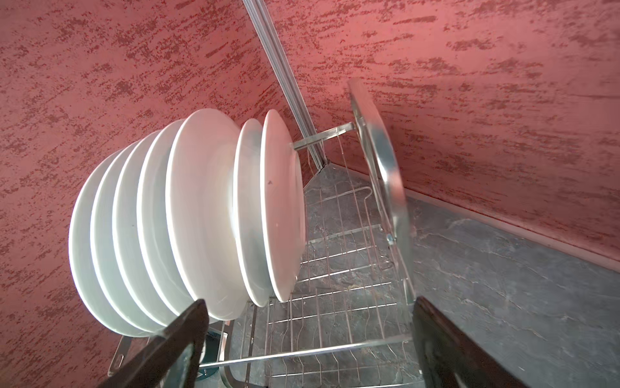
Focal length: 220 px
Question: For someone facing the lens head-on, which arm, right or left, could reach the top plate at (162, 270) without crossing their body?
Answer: right

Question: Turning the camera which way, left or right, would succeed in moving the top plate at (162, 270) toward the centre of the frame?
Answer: left

